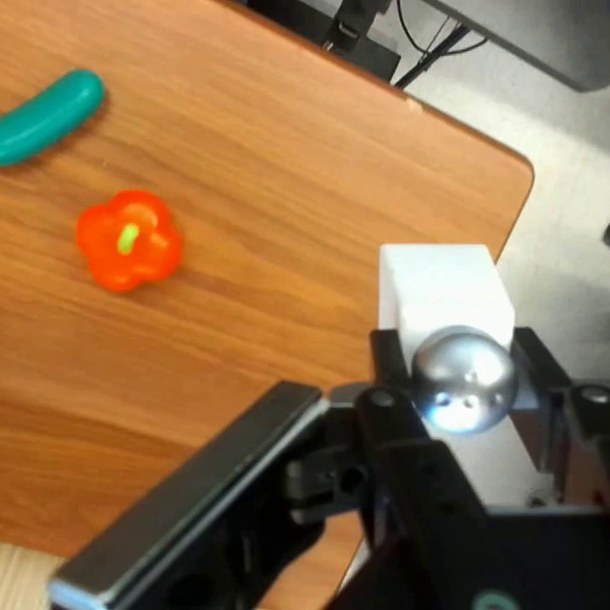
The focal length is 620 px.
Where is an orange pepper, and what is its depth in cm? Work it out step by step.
Location: (124, 235)
Edge pixels: (88, 261), (170, 221)
Span in pixels = sqrt((170 - 88)^2 + (261 - 221)^2) = 91 px
Physical span ≈ 4.6 cm
Depth = focal length * physical span / span in pixels = 620 * 4.6 / 91 = 31.3 cm
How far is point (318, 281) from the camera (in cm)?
37.7
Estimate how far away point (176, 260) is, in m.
0.337
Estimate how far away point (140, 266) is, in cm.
32.2
